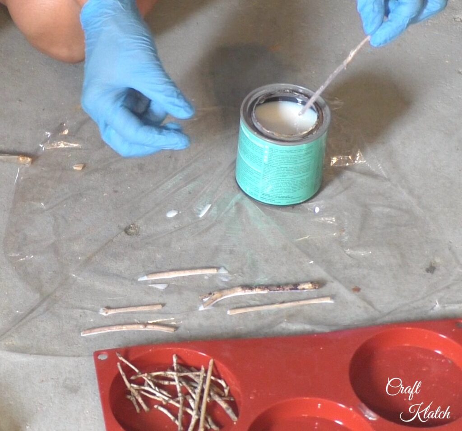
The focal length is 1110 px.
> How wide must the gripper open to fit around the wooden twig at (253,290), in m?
Approx. 0.006 meters.
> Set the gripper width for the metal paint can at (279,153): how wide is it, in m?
Approx. 0.072 meters.
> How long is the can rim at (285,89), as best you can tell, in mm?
Approx. 73 millimeters.
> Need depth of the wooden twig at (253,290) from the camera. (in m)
Approx. 0.884 meters.
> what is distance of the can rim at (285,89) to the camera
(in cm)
Approx. 92.6 centimeters.
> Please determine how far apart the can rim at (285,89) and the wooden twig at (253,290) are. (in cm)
Approx. 17.3 centimeters.
